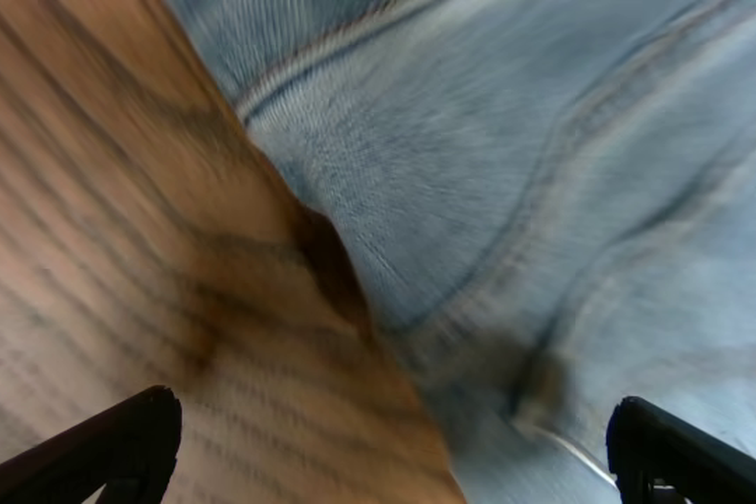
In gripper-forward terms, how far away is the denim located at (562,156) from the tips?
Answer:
roughly 5.8 cm
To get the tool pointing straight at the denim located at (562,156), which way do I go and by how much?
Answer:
right by 4.7 cm / up by 4.1 cm
